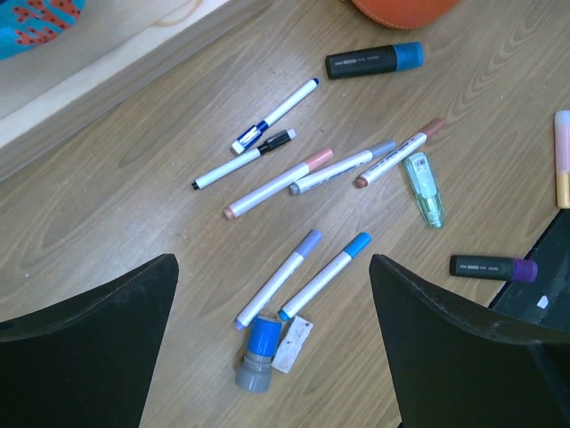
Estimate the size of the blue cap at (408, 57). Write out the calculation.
Real size ≈ 2.6 cm
Edge pixels: (407, 43), (410, 67)
Size in pixels = √((410 − 407)² + (67 − 43)²) = 24 px
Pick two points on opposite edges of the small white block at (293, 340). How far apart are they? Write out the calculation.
Real size ≈ 5.3 cm
Edge pixels: (278, 369), (304, 320)
Size in pixels = √((304 − 278)² + (369 − 320)²) = 55 px
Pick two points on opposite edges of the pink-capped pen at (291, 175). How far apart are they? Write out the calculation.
Real size ≈ 12.2 cm
Edge pixels: (226, 215), (331, 151)
Size in pixels = √((331 − 226)² + (215 − 151)²) = 123 px
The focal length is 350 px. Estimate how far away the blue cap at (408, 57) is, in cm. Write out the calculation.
Distance = focal length × real size ÷ size in pixels = 350 × 2.6 ÷ 24 = 37.9 cm
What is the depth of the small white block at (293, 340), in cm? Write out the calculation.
Distance = focal length × real size ÷ size in pixels = 350 × 5.3 ÷ 55 = 33.7 cm
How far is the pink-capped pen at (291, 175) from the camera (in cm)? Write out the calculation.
Distance = focal length × real size ÷ size in pixels = 350 × 12.2 ÷ 123 = 34.7 cm
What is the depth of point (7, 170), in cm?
28.5
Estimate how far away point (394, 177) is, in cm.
37.9
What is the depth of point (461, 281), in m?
0.40
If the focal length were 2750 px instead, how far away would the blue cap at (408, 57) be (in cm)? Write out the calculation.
Distance = focal length × real size ÷ size in pixels = 2750 × 2.6 ÷ 24 = 297.9 cm
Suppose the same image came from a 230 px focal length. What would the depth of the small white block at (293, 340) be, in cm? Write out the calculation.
Distance = focal length × real size ÷ size in pixels = 230 × 5.3 ÷ 55 = 22.2 cm
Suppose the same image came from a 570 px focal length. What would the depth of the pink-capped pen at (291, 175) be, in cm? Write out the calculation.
Distance = focal length × real size ÷ size in pixels = 570 × 12.2 ÷ 123 = 56.5 cm
